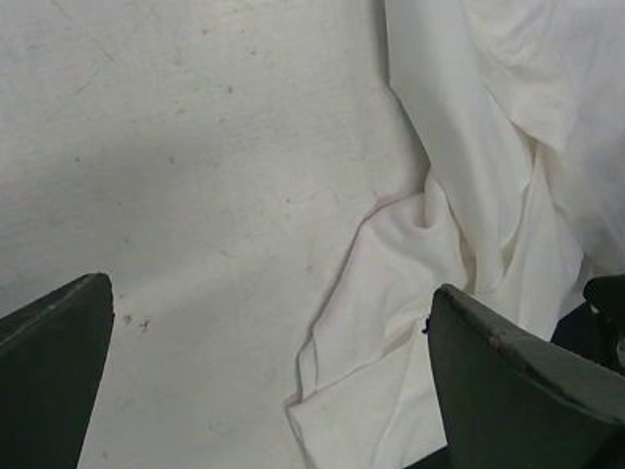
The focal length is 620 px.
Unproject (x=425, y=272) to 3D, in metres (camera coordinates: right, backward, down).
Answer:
(0.058, -0.324, 0.019)

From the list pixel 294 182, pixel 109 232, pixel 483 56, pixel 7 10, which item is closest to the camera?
pixel 7 10

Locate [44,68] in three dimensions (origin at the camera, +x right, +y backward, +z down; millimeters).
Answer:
(-94, -213, -58)

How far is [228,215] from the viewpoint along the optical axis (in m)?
0.262

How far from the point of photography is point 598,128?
1.394 ft

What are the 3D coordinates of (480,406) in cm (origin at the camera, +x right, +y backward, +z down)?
(2.9, -11.0, 3.0)

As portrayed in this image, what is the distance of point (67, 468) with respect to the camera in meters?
0.121

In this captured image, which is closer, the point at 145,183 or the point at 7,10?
the point at 7,10

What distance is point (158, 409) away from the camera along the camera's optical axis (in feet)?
0.823

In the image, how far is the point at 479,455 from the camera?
110mm

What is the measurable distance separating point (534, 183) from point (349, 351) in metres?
0.137

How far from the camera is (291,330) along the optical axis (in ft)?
0.941

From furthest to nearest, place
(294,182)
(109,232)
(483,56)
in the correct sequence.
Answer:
(483,56), (294,182), (109,232)

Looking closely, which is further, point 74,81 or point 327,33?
point 327,33

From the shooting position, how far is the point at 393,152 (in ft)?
1.034

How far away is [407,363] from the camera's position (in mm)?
333

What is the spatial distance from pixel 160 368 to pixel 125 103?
4.16 inches

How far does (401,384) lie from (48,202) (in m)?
0.203

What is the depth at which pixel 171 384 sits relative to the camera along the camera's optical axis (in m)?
0.253

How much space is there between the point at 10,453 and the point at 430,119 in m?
0.247

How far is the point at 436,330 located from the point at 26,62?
6.50 inches

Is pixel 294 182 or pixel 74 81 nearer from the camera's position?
pixel 74 81

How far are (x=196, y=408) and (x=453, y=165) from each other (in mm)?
164
